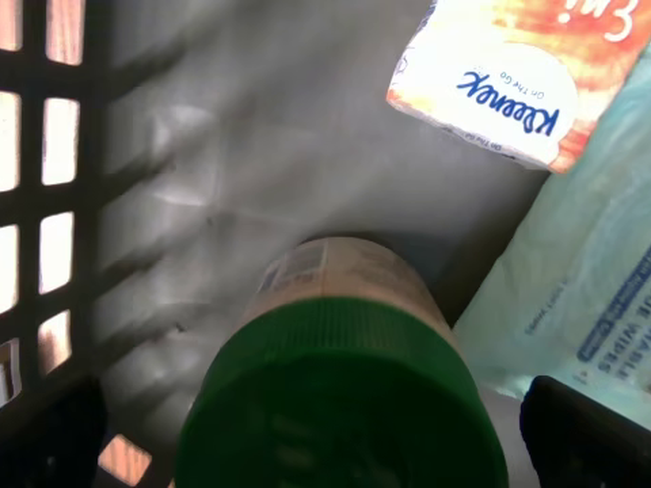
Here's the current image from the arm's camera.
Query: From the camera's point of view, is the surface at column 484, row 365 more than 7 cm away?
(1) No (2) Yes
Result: 2
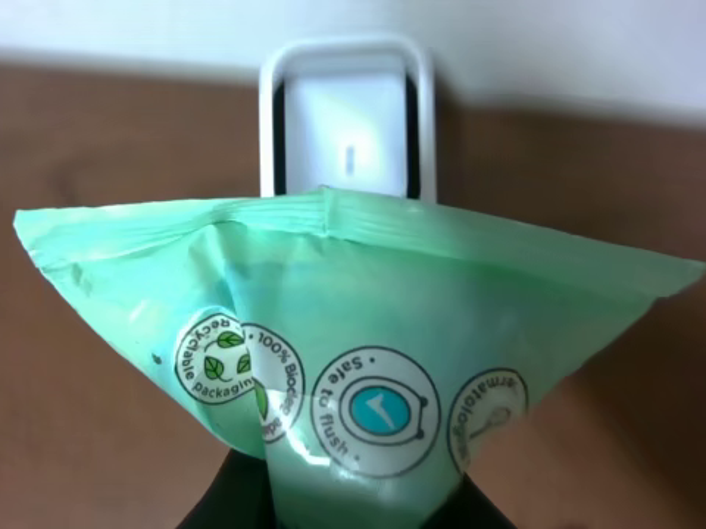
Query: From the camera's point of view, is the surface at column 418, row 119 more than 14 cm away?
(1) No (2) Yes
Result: 2
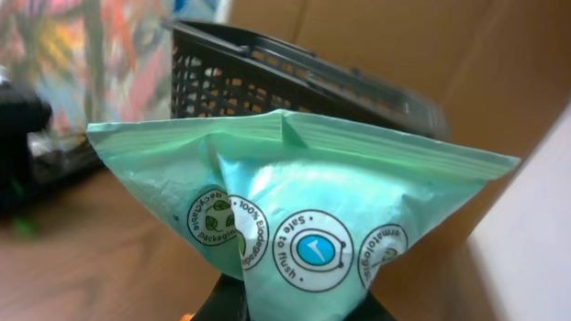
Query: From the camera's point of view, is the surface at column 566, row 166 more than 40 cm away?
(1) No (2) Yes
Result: 2
